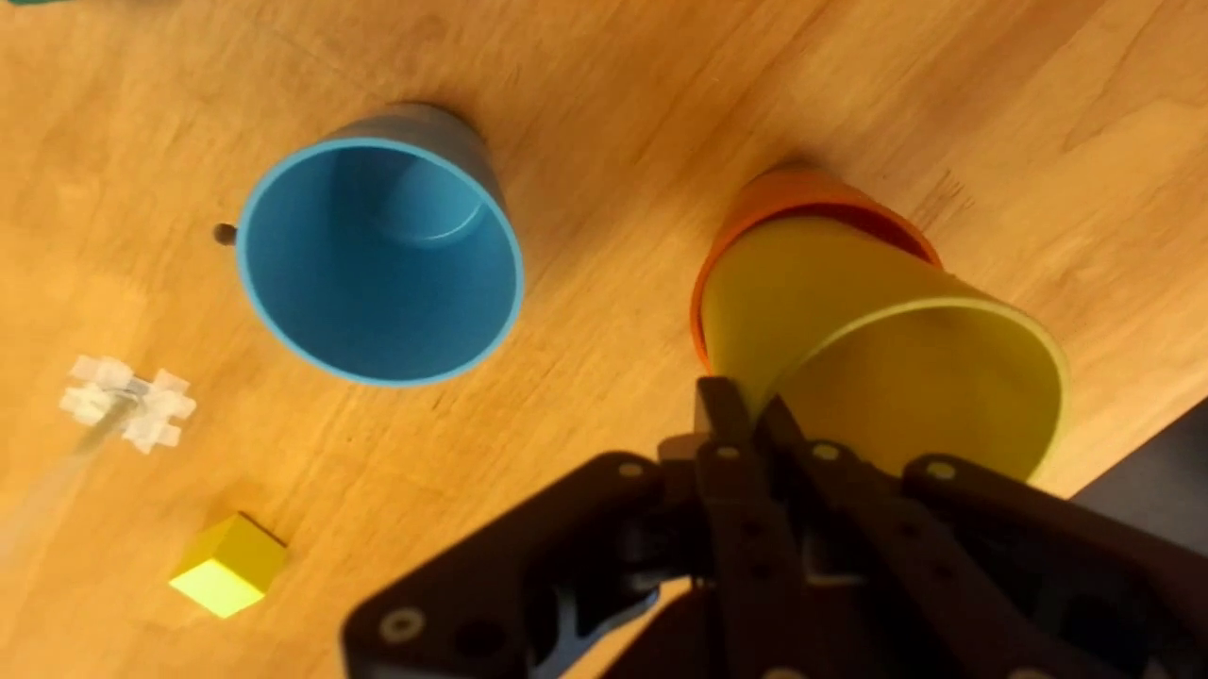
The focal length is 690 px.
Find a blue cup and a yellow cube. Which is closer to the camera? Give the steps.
Blue cup: pixel (375, 243), depth ≈ 26.5 cm
Yellow cube: pixel (232, 562), depth ≈ 33.2 cm
Comparison: 26.5 < 33.2
Closer: blue cup
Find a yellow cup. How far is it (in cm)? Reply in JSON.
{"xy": [912, 371], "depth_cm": 20.3}
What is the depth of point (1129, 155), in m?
0.29
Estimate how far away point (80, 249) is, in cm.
26.7
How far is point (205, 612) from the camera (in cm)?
38.4
